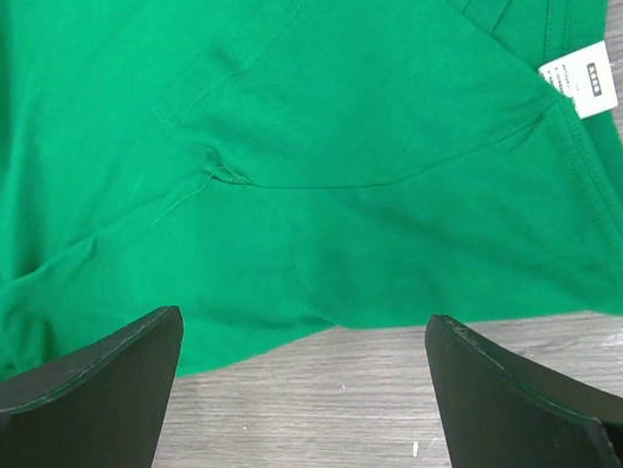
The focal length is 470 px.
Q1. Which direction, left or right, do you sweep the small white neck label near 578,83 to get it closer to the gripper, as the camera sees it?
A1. left

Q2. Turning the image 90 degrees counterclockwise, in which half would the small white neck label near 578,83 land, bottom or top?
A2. top

